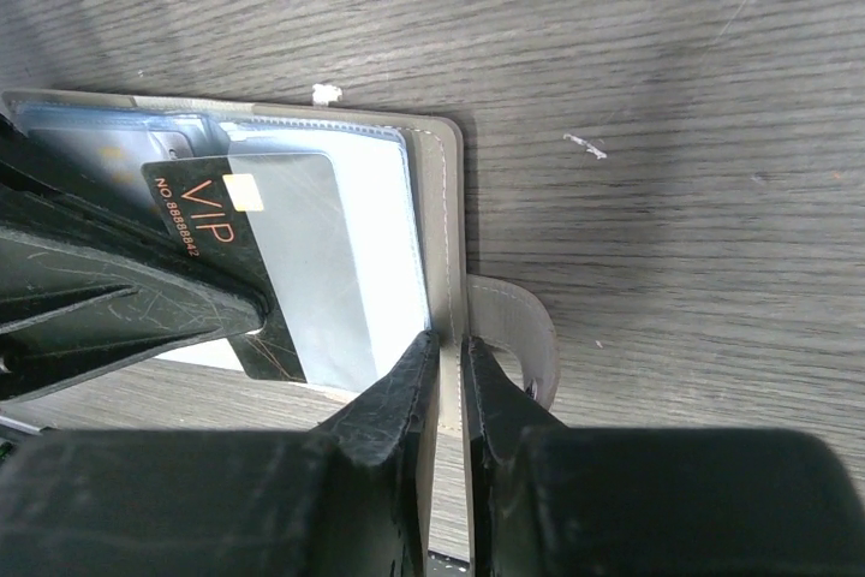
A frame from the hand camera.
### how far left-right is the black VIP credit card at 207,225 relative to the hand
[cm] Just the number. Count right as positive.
-7.0

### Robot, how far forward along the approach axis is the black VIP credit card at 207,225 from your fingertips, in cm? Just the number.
2.7

